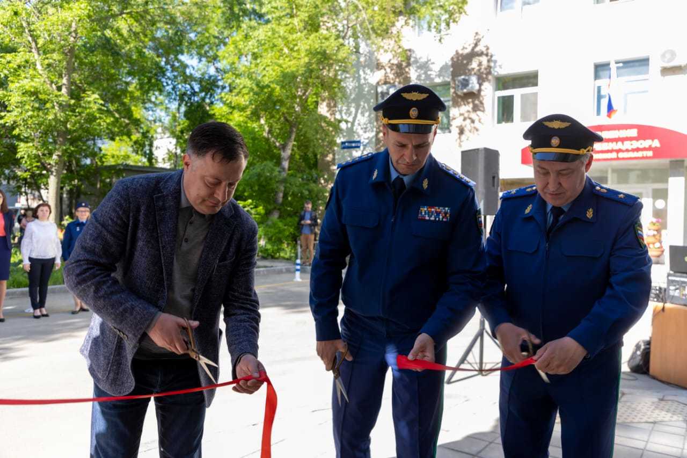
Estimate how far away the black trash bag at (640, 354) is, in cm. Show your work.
Edge pixels: (642, 339), (640, 374)
Real size ≈ 35.6 cm
Size in the image = √((642 - 640)² + (374 - 339)²) = 35 px
Focal length ≈ 610 px
Distance = focal length × real size / size in the image = 610 × 35.6 / 35 = 620.5 cm
